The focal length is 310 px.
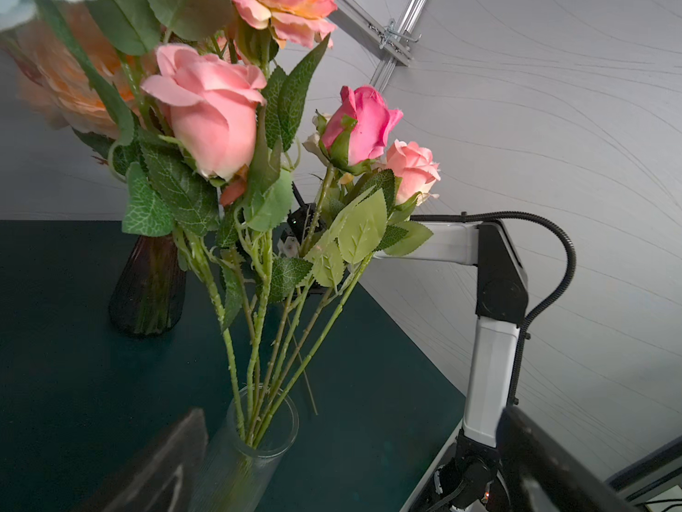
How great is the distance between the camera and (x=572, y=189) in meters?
0.647

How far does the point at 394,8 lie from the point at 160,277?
0.842 meters

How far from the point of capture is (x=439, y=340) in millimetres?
852

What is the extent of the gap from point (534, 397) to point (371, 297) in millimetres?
483

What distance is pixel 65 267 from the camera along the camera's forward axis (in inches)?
21.10

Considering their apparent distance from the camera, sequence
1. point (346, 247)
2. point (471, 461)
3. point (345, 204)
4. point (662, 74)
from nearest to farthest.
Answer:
point (346, 247), point (345, 204), point (471, 461), point (662, 74)

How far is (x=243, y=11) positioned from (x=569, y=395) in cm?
85.1

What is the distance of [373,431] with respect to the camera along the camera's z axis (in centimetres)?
57.7

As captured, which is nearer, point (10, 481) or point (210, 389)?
point (10, 481)

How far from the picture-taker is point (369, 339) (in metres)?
0.767

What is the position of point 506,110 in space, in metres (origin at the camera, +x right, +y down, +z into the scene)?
(0.393, -0.323, 0.722)

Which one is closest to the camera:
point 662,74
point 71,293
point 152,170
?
point 152,170

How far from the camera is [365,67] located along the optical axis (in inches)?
34.60

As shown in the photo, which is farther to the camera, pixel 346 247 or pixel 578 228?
pixel 578 228

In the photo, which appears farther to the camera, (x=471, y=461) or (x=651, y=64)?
(x=651, y=64)

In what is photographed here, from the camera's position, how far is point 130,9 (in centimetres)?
14.3

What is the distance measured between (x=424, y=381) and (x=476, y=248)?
442 mm

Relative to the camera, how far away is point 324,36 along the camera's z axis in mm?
148

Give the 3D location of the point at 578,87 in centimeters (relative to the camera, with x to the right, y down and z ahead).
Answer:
(49.7, -33.0, 63.2)

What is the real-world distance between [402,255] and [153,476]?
255 millimetres

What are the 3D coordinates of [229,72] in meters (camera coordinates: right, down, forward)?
(-0.049, -0.076, 0.137)

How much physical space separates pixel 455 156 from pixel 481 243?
47.7cm

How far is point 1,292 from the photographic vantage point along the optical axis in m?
0.460
